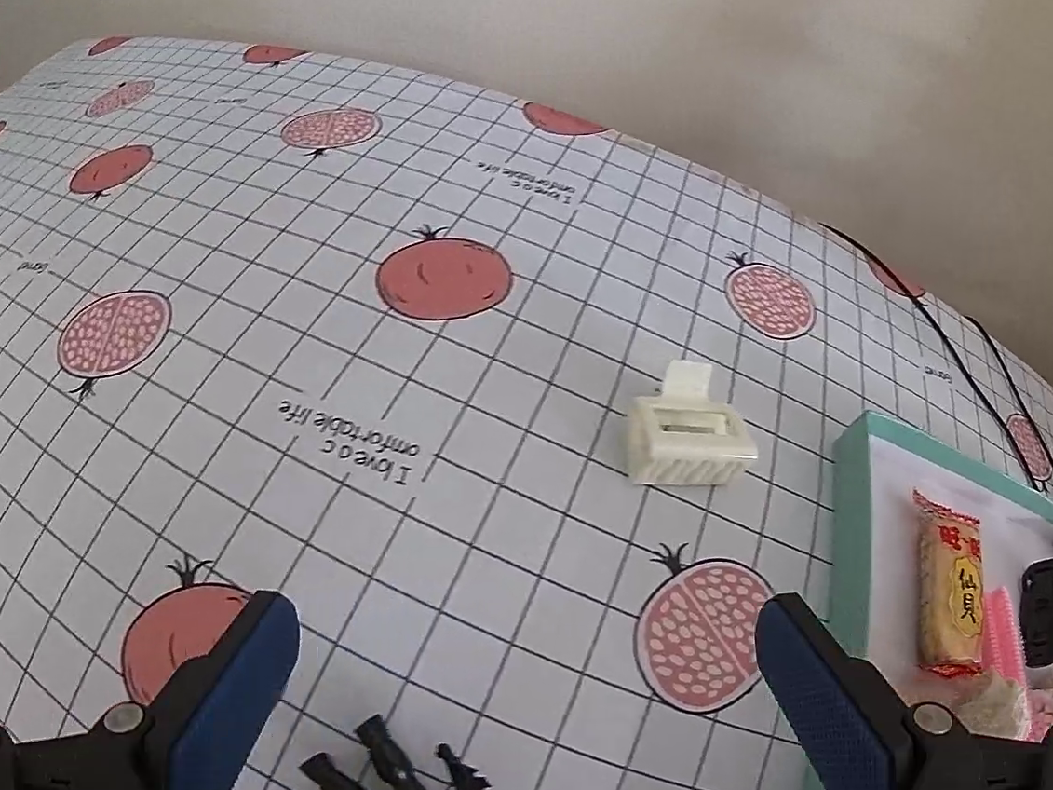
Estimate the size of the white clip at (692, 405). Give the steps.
Actual size ~ 5.4 cm
Endpoints: (692, 361), (692, 484)
Size in the image = 484 - 361 = 123 px
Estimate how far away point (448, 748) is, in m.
0.171
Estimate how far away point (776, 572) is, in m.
0.236
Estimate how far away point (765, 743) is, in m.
0.197
